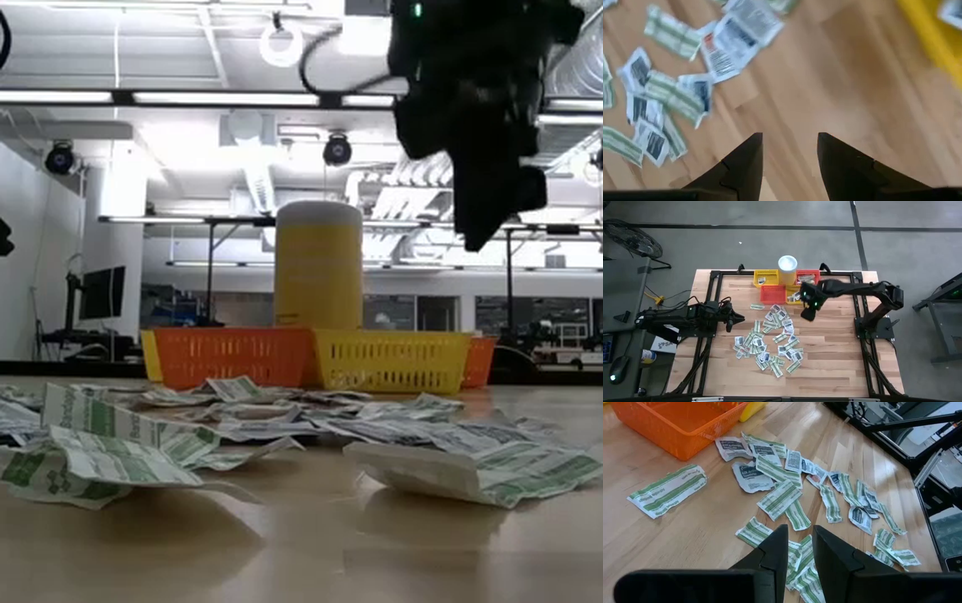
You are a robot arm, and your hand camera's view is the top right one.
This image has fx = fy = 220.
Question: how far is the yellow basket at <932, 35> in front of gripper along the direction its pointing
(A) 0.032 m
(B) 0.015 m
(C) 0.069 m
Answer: C

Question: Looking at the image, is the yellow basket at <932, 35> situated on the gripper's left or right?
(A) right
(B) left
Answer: A

